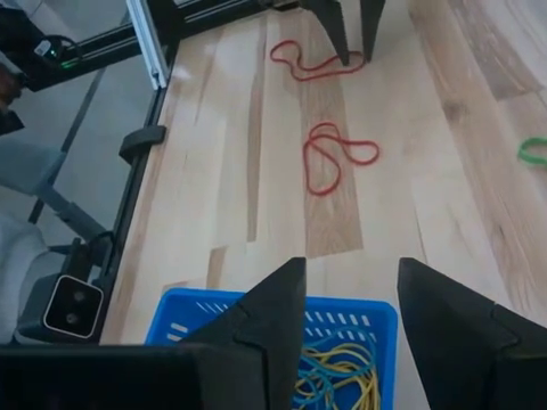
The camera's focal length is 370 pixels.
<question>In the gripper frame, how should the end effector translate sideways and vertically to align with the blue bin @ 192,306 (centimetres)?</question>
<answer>left by 9.4 cm, then down by 9.1 cm</answer>
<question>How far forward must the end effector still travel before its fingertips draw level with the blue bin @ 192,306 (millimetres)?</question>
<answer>109 mm</answer>
